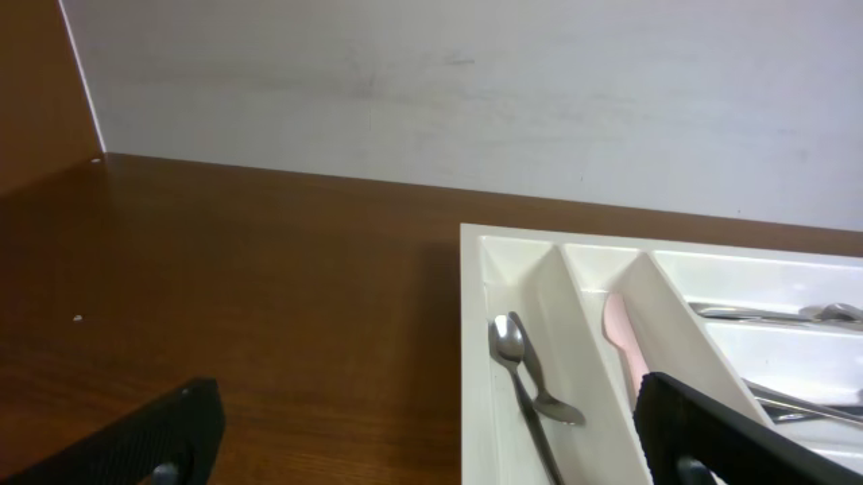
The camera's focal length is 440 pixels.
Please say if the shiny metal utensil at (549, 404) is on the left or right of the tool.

right

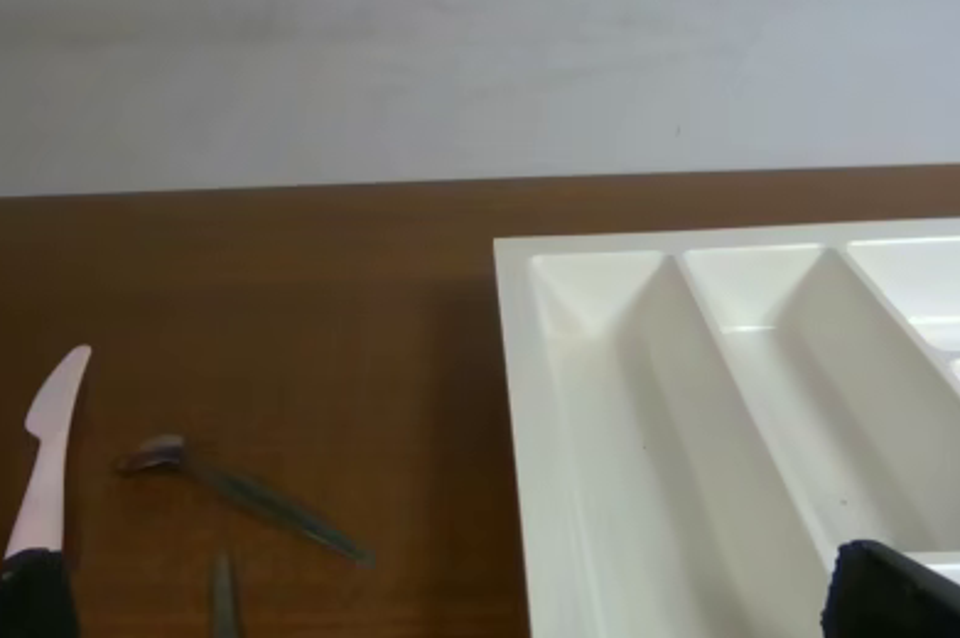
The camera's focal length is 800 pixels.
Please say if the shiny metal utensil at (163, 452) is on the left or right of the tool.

left

